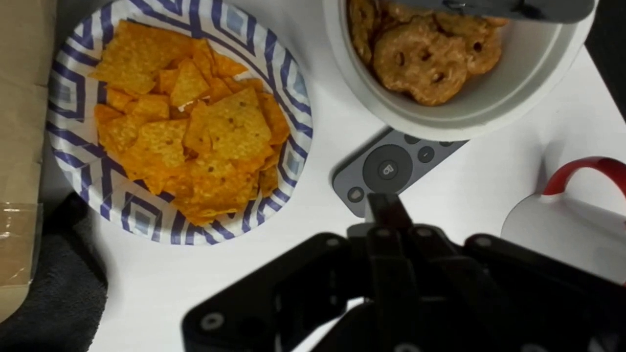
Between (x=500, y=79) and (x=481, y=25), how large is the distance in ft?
0.115

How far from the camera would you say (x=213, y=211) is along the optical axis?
0.229m

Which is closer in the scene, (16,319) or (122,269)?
(16,319)

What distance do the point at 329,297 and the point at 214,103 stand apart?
0.512 ft

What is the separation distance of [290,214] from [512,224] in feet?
0.598

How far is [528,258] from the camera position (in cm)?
11.1

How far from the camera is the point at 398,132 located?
258mm

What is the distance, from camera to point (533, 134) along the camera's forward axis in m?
0.281

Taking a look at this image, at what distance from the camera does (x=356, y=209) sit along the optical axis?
27.5 cm

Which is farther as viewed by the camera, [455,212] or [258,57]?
[455,212]

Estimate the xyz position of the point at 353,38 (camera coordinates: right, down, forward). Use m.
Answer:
(0.023, -0.081, 0.209)

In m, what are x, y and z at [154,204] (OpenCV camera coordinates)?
(-0.106, 0.018, 0.237)

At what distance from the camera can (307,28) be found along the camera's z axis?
0.758ft

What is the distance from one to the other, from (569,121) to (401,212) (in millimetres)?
221

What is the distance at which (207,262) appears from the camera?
0.907ft

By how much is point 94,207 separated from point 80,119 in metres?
0.052

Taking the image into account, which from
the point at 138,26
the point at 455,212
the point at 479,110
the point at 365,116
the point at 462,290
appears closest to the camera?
the point at 462,290

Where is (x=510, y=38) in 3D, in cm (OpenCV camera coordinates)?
(12.6, -9.0, 23.2)

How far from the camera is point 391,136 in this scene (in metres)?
0.259

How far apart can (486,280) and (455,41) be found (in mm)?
167

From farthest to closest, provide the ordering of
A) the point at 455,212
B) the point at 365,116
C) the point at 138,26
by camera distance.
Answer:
the point at 455,212 > the point at 365,116 > the point at 138,26

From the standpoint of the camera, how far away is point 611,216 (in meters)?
0.240

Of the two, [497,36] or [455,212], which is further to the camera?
[455,212]
